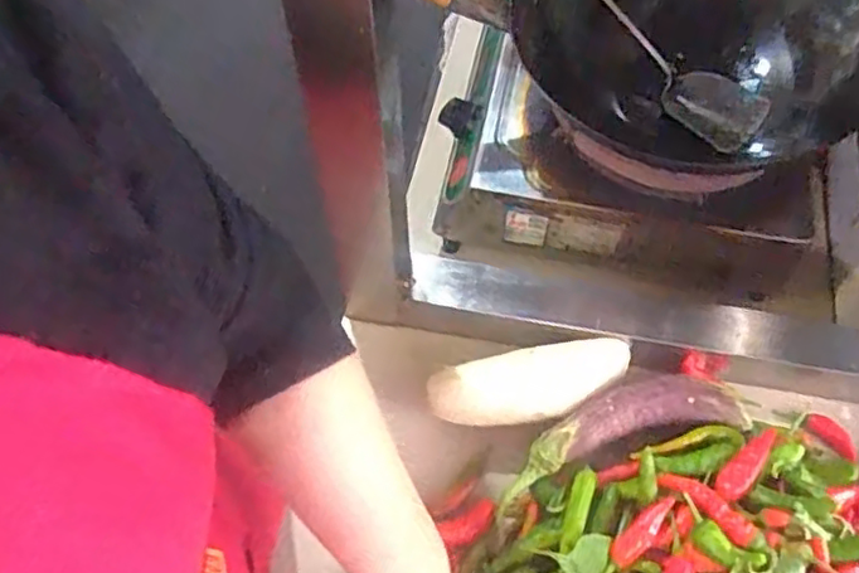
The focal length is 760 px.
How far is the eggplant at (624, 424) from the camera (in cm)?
62.5
